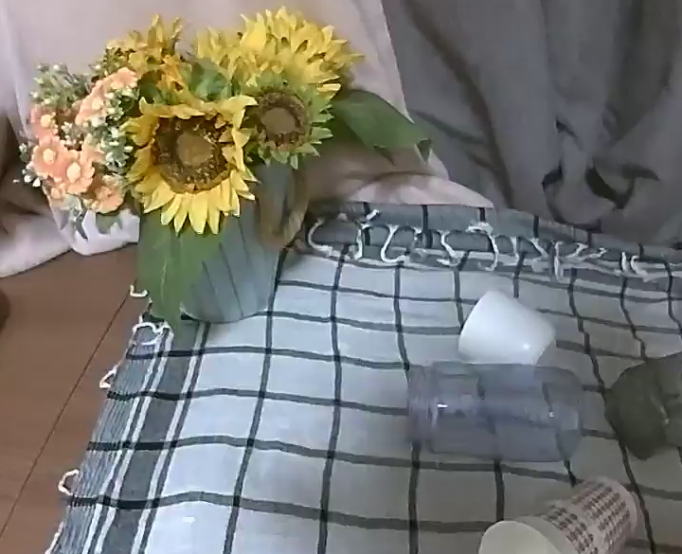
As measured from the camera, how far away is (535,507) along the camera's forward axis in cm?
36.1

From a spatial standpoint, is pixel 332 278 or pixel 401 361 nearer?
pixel 401 361

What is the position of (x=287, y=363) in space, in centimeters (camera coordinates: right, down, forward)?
(-4.5, 7.2, 48.1)

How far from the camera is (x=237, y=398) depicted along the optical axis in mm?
443

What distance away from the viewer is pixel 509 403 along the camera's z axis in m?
0.412

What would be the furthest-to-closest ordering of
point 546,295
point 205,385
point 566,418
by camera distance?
point 546,295, point 205,385, point 566,418

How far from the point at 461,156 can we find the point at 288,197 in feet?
0.818

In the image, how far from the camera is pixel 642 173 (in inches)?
20.63

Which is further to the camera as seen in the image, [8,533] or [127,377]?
[127,377]

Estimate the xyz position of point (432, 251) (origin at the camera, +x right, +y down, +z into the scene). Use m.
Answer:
(0.095, -0.029, 0.609)

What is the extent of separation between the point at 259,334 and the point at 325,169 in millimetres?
193

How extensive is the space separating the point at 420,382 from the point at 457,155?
300 mm

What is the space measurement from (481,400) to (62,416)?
0.337m

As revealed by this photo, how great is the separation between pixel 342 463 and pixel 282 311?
0.187 m

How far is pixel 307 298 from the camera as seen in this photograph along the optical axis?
21.87 inches

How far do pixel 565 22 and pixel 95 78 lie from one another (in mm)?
394

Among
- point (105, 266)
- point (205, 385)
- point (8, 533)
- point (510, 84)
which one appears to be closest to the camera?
point (8, 533)

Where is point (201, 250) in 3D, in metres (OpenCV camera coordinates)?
(-0.091, -0.019, 0.379)

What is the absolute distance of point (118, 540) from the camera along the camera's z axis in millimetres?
331

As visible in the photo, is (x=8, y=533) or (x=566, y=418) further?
(x=566, y=418)

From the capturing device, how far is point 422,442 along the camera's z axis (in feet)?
1.336

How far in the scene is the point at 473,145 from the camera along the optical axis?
0.625m

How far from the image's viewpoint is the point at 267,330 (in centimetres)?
51.6
